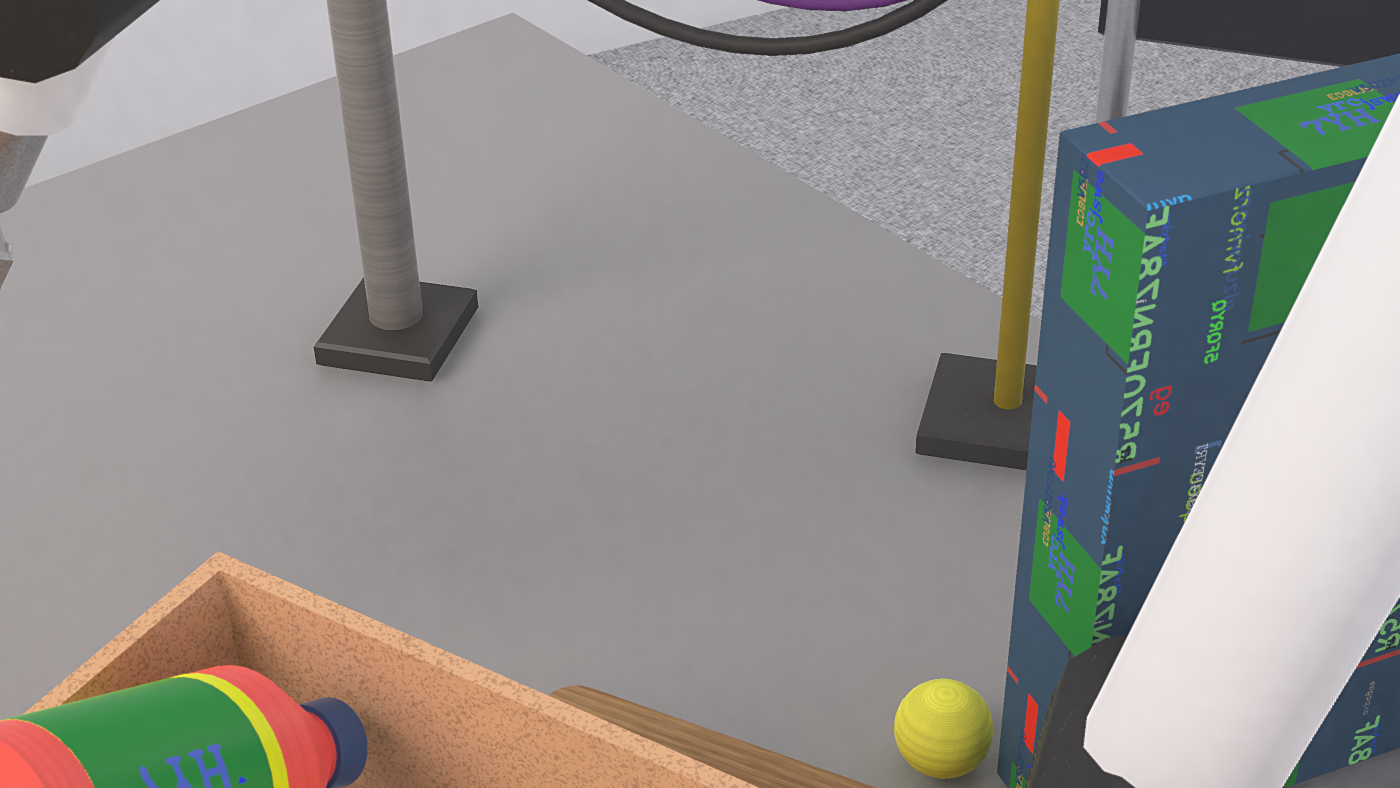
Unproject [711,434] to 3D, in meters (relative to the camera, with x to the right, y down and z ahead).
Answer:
(0.006, 0.020, 1.028)

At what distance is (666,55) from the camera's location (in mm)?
3331

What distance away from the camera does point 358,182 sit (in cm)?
103.0

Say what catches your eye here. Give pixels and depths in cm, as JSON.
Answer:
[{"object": "ball", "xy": [943, 728], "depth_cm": 81.7}]

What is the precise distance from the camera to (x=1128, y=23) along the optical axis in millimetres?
1807

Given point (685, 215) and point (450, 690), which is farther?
point (685, 215)

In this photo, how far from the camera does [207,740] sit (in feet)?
1.947

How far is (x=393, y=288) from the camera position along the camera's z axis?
3.494ft

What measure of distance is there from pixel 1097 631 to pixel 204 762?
12.37 inches

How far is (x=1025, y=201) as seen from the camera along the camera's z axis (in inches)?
37.21

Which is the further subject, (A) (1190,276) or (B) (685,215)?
(B) (685,215)

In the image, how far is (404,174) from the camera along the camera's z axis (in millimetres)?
1037

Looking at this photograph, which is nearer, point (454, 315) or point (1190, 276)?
point (1190, 276)

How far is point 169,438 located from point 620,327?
0.241m

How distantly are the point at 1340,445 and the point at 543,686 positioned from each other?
43.2 cm

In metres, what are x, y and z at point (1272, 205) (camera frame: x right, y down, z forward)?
(0.178, -0.059, 0.644)

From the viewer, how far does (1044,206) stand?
9.641 feet

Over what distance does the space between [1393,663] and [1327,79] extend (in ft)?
0.825
